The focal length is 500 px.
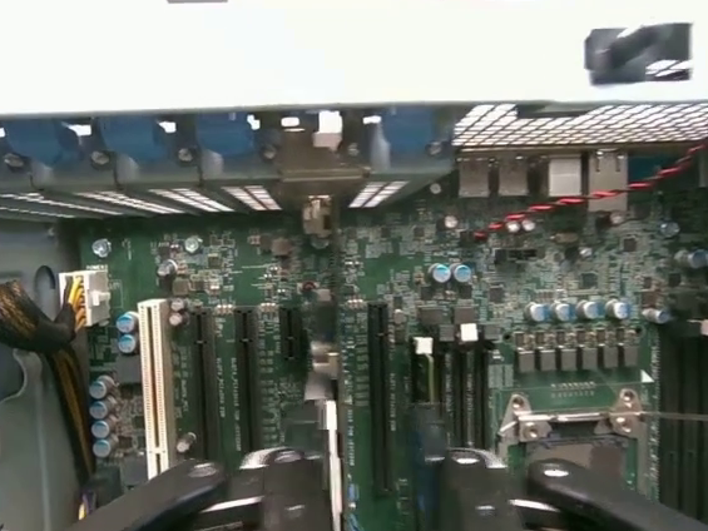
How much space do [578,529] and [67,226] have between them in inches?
8.86

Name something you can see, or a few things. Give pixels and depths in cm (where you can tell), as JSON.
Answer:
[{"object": "CPU socket", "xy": [569, 420], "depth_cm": 23.4}, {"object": "gpu", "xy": [333, 401]}, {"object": "green motherboard", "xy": [531, 263], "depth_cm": 23.9}]

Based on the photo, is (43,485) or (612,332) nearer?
(43,485)

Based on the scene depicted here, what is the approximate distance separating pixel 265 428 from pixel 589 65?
20.1 centimetres

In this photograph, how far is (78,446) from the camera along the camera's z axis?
21.7 cm

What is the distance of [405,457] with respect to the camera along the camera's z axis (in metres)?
0.235

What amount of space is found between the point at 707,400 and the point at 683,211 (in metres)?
0.095

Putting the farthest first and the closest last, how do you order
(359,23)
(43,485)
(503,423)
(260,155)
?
(503,423) > (43,485) > (260,155) > (359,23)

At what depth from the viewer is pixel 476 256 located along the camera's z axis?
0.237m

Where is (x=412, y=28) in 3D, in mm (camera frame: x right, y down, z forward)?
(10, -39, 81)

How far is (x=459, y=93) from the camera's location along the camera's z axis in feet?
0.269

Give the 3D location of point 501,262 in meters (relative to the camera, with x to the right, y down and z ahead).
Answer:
(0.070, -0.001, 0.235)

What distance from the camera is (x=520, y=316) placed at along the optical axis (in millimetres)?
239

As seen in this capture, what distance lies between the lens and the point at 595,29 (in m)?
0.084

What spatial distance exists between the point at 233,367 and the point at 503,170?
0.498 ft

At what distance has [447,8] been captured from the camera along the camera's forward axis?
81 mm

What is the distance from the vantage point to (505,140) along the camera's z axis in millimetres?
191

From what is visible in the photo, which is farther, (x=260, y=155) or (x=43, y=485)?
(x=43, y=485)
